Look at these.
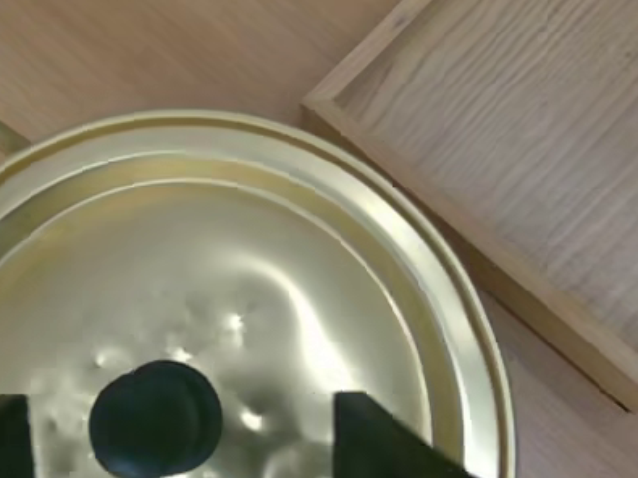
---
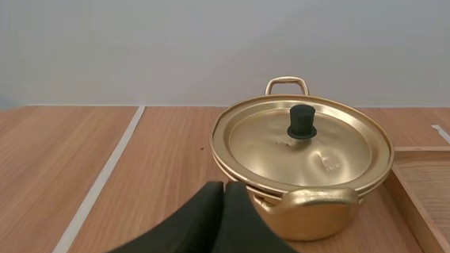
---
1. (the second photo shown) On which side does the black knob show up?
Right.
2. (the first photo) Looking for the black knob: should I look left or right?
Left.
